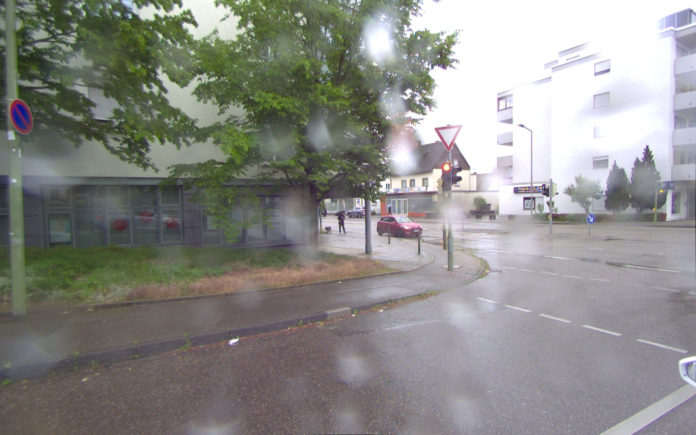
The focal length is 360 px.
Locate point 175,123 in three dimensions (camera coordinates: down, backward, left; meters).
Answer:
(-1.78, -6.82, 3.34)

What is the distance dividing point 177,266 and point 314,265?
2.91 m

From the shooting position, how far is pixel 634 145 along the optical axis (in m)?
30.6

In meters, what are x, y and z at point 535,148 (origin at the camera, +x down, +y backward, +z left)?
(-7.76, -40.40, -20.89)

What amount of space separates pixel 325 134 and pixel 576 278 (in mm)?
7354

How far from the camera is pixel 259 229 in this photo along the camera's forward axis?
42.1ft

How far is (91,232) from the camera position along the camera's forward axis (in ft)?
33.5

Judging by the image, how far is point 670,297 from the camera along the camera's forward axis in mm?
7134

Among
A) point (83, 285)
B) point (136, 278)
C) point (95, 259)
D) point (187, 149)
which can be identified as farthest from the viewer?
point (187, 149)

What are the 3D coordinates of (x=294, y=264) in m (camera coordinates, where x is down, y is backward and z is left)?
(0.99, -8.26, 1.31)

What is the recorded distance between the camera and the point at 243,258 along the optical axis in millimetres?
9107

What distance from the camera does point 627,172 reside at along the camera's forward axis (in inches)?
1223

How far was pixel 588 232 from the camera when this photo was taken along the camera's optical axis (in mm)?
20050

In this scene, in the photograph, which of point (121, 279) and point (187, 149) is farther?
point (187, 149)

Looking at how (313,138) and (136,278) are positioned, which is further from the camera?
(313,138)

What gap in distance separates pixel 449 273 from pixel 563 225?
2057cm

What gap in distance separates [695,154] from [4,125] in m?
43.1

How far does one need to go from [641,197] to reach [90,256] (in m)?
35.5

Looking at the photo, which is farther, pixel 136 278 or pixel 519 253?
pixel 519 253

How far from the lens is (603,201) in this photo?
98.4 ft

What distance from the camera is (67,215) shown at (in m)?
9.75

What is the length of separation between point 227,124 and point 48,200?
21.5ft

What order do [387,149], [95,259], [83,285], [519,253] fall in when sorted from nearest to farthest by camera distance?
1. [83,285]
2. [95,259]
3. [387,149]
4. [519,253]
